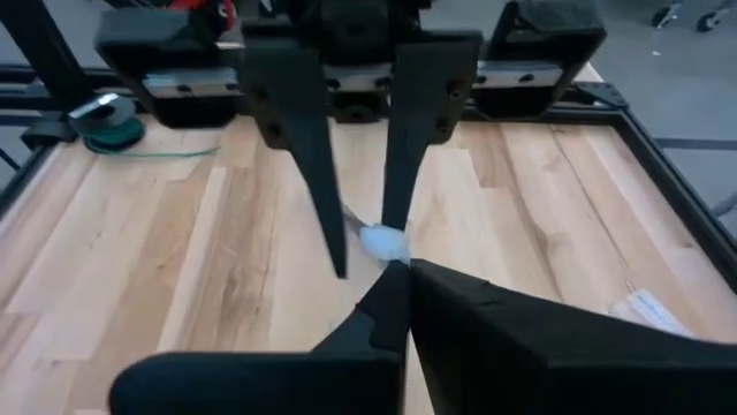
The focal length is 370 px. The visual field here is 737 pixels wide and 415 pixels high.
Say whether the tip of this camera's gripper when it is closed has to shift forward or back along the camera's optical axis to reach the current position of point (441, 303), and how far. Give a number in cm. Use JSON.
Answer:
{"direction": "back", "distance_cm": 3.3}

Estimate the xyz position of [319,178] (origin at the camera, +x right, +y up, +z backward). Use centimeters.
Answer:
(-1.8, 1.1, -13.1)

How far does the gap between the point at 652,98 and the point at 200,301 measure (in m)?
2.393

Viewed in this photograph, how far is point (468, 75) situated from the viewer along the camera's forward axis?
0.136 m

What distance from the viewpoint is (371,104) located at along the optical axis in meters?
0.173

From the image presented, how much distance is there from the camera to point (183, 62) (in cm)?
15.1

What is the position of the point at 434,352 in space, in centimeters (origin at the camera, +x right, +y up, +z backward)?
(1.4, -3.0, -8.0)

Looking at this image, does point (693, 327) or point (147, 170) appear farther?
point (147, 170)

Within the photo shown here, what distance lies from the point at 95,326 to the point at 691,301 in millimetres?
538

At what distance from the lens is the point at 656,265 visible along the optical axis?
0.382 metres

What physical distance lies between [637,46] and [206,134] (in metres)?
2.794

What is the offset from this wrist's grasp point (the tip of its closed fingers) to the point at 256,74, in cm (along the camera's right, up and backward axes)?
(-5.1, 6.6, -2.1)

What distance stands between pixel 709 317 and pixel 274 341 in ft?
1.310

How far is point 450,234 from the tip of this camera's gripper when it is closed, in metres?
0.289

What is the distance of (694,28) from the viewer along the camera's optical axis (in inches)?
100.14

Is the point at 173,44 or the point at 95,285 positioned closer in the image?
the point at 173,44

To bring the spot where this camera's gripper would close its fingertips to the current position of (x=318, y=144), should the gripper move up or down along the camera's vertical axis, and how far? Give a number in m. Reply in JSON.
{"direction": "up", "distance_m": 0.041}

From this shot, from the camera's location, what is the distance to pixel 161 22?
0.132 metres

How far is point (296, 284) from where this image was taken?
1.118ft

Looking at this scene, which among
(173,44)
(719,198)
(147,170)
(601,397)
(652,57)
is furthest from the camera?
(652,57)

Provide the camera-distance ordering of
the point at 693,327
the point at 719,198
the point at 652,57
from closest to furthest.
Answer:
the point at 693,327 < the point at 719,198 < the point at 652,57

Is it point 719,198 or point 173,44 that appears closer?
point 173,44

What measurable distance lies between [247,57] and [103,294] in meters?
0.298

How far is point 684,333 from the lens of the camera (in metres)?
0.336

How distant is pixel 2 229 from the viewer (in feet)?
1.163

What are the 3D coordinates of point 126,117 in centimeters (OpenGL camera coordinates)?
(-28.2, 10.7, -42.6)

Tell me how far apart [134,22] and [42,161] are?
40.0 centimetres
